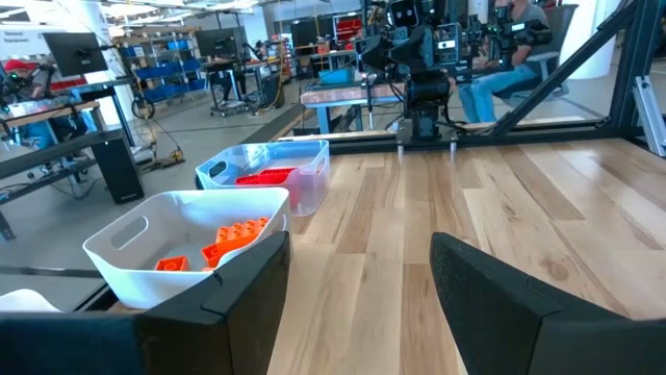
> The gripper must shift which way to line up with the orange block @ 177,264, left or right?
left
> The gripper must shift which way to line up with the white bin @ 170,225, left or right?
left
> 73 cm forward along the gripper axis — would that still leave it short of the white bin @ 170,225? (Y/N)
N
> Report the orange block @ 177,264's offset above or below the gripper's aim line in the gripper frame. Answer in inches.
6.2 down
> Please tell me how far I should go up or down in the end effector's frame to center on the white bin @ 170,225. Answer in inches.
5.7 down
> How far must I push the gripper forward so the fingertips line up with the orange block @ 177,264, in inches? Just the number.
9.5
